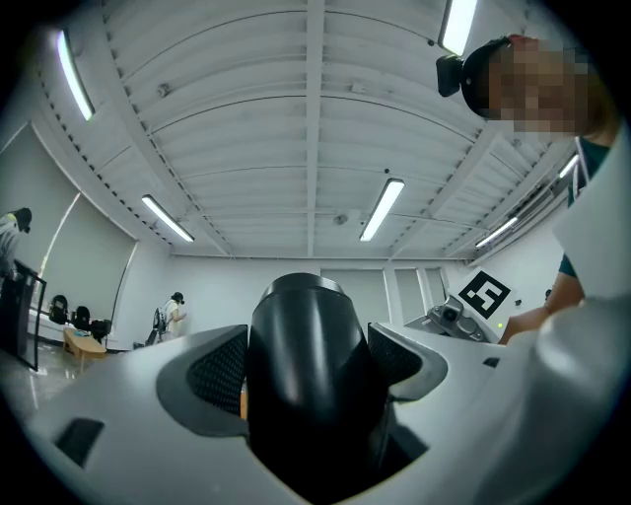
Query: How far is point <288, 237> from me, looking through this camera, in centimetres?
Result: 302.7cm.
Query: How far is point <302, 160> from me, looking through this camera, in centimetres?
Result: 154.4cm.
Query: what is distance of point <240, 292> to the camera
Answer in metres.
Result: 3.142m.
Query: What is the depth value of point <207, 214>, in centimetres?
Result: 222.7cm.
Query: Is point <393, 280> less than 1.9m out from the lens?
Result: Nope.
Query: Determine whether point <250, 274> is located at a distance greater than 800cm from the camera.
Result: Nope.
